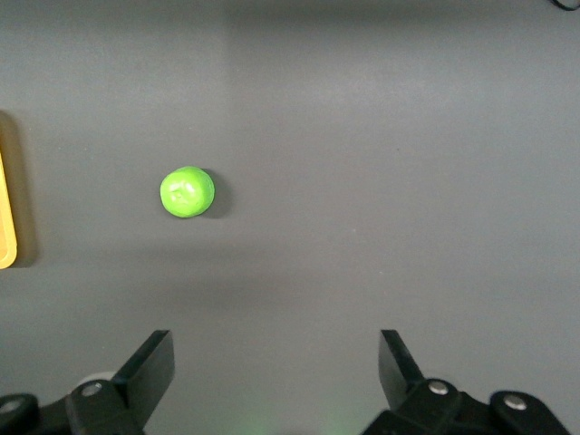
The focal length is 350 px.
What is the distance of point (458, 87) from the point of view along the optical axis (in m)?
0.52

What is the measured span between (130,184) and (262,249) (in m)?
0.24

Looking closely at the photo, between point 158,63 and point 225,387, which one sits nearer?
point 158,63

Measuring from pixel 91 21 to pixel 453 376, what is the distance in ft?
2.74

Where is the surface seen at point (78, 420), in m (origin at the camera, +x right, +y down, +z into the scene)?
(-0.058, 0.055, 0.094)

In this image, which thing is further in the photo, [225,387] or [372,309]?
[225,387]

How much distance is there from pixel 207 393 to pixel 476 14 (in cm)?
76.5

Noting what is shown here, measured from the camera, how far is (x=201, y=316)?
61.7 centimetres

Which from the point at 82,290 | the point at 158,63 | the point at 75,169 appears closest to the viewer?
the point at 158,63

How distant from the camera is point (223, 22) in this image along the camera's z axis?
515 millimetres

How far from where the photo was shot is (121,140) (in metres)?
0.56

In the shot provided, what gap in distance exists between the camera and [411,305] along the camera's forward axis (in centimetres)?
59.8

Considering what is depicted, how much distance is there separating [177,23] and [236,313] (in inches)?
18.58

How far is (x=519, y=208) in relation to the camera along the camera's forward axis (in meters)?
0.56

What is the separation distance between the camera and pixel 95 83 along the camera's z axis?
0.54 meters

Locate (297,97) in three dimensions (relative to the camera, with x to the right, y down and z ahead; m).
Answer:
(0.008, -0.185, 0.533)

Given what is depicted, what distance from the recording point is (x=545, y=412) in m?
0.09

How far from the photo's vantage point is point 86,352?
0.64 metres

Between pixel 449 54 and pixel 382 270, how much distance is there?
1.135ft

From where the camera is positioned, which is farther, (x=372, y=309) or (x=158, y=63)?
(x=372, y=309)

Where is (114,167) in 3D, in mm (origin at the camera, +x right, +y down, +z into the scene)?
(-288, -84, 566)

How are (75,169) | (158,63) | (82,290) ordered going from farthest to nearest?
(82,290) → (75,169) → (158,63)

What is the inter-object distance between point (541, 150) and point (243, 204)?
47.3 centimetres
